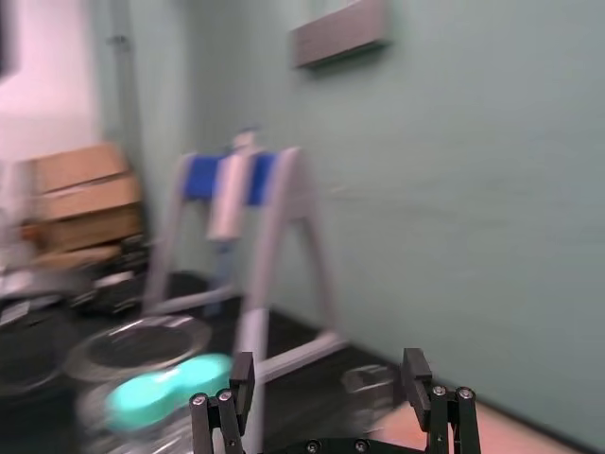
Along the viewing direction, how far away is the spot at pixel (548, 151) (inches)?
In camera coordinates, the spot at pixel (548, 151) has a depth of 21.9in.

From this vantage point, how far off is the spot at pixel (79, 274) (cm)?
The spot at pixel (79, 274) has a depth from the camera of 44.0cm.

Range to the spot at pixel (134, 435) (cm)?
The spot at pixel (134, 435) appears at a camera distance of 21.0cm.

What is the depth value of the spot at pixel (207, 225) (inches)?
Along the camera's viewing axis, the spot at pixel (207, 225) is 56.4in out.

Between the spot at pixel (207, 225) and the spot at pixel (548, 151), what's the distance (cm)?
The distance separating the spot at pixel (207, 225) and the spot at pixel (548, 151) is roughly 115.5cm.

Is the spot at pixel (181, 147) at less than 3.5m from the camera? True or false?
true

